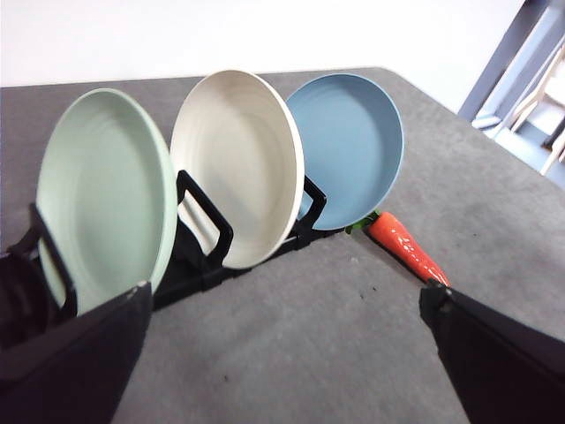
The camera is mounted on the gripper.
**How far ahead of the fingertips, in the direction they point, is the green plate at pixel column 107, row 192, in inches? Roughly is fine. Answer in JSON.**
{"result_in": 10}

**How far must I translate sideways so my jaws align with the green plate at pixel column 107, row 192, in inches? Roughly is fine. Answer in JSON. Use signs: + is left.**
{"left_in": 7}

